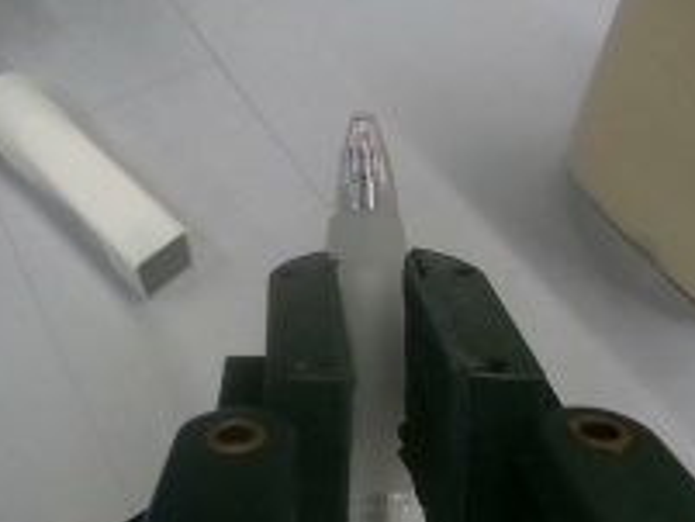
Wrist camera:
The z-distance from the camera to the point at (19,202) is 23.7 centimeters.
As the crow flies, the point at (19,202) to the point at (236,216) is 7.1 centimeters.
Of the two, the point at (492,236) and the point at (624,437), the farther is the point at (492,236).
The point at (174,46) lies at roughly 27.9 centimeters from the camera.
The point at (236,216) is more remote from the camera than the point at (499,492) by 16.5 centimeters.
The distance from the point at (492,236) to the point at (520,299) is 2.3 centimeters.
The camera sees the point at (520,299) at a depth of 22.3 centimeters.
